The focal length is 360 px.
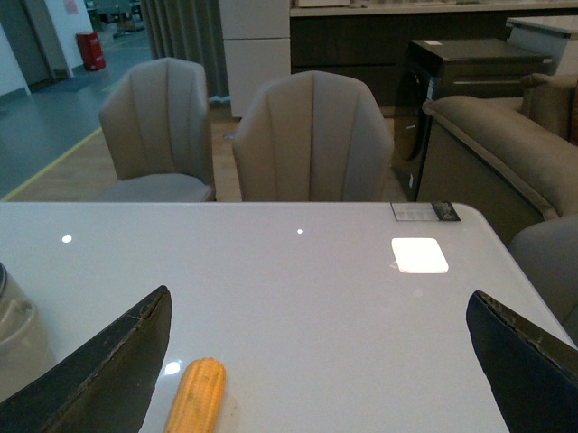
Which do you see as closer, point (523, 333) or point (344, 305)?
point (523, 333)

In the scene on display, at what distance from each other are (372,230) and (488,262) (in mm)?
220

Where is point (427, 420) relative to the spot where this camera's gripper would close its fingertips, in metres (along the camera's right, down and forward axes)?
(0.152, 0.209, 0.310)

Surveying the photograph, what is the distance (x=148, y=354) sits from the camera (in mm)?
85

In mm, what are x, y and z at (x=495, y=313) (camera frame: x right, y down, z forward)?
(51, 23, 88)

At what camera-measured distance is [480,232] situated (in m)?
0.732

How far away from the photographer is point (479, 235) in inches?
28.49

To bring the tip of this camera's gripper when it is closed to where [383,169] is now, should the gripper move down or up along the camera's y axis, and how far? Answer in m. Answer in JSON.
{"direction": "up", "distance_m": 0.155}

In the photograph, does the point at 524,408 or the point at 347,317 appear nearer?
the point at 524,408

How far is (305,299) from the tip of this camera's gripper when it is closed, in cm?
49.1

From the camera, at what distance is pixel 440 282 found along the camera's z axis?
2.008ft

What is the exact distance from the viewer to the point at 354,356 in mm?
484

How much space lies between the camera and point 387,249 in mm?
691

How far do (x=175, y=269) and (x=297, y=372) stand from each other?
0.997 ft

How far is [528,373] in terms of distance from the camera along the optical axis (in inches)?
3.04

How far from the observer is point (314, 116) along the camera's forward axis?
3.321 feet

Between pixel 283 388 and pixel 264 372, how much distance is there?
34 millimetres

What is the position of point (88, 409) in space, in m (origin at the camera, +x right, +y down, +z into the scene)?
(-0.037, 0.034, 0.065)

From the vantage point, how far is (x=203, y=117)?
119.9 centimetres

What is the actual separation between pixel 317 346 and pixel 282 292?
12.1 centimetres

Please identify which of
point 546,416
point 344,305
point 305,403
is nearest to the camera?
point 546,416

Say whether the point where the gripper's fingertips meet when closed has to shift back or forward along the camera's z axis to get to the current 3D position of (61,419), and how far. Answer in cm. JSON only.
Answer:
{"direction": "back", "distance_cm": 4.2}

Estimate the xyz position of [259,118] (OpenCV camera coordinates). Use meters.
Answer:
(-0.081, -0.281, 0.987)

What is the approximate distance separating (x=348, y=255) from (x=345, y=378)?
0.261 m

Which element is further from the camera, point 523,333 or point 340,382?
point 340,382

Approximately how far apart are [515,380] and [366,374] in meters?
0.417

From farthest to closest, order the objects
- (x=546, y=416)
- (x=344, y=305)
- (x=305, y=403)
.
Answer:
1. (x=344, y=305)
2. (x=305, y=403)
3. (x=546, y=416)
